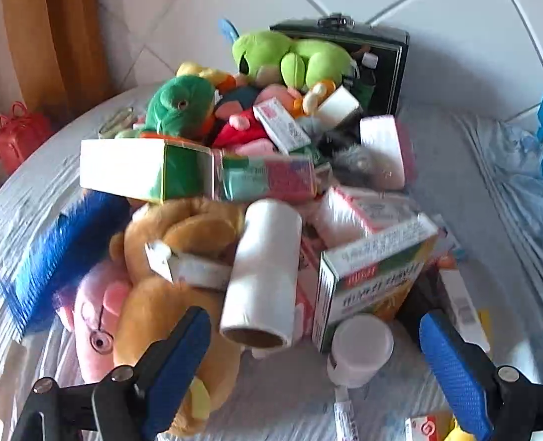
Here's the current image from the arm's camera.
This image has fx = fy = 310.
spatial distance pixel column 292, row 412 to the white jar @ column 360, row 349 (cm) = 9.9
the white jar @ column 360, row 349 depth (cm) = 20.2
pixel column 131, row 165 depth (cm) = 26.0
